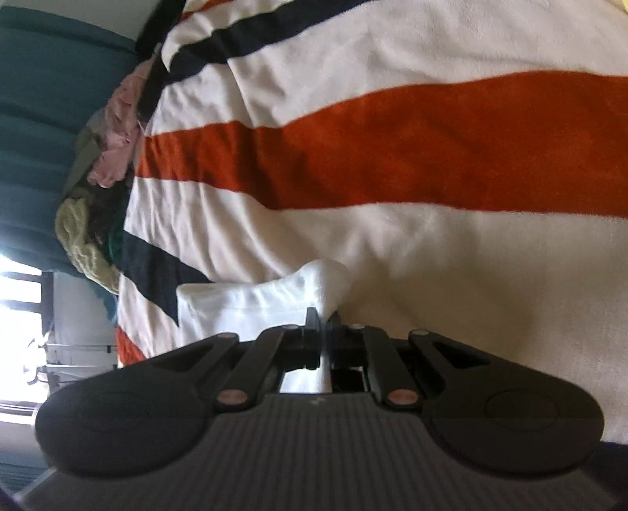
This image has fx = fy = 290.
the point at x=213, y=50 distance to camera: 36.2cm
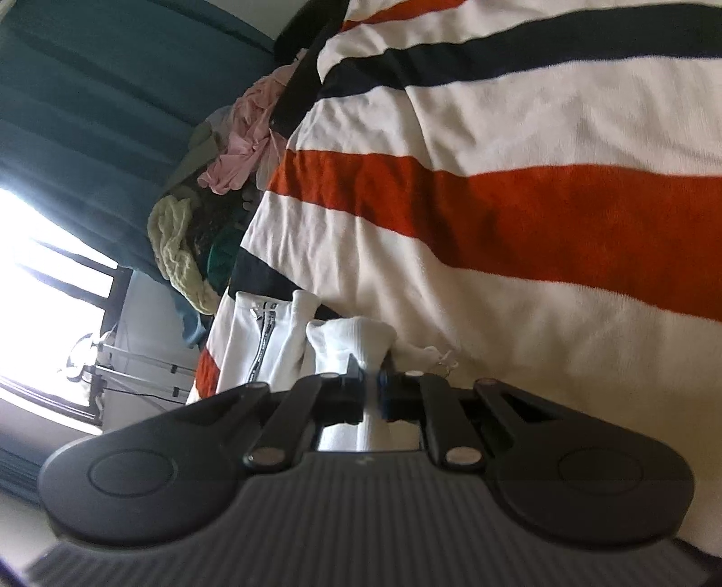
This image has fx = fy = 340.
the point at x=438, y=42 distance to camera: 35.4cm
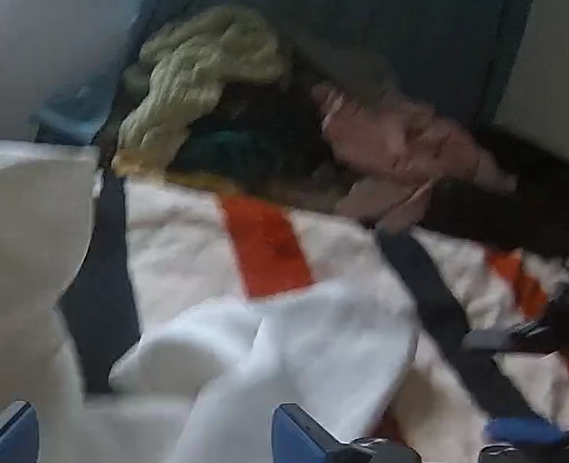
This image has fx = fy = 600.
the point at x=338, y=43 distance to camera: 183.9cm
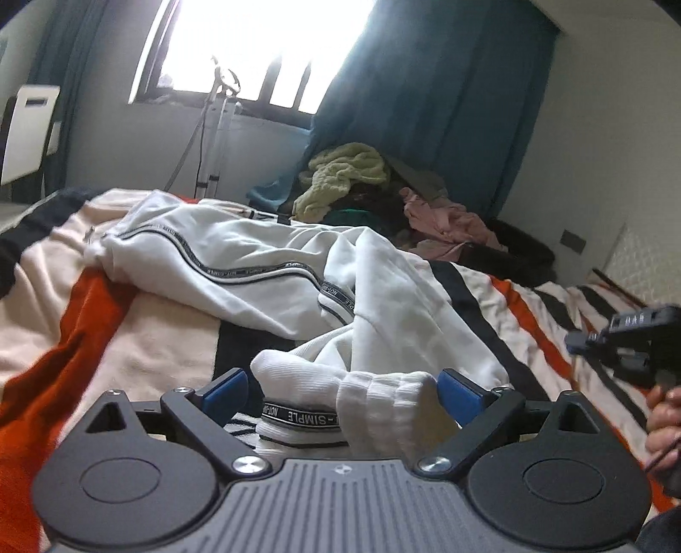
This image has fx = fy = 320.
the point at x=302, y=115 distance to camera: 159.4cm
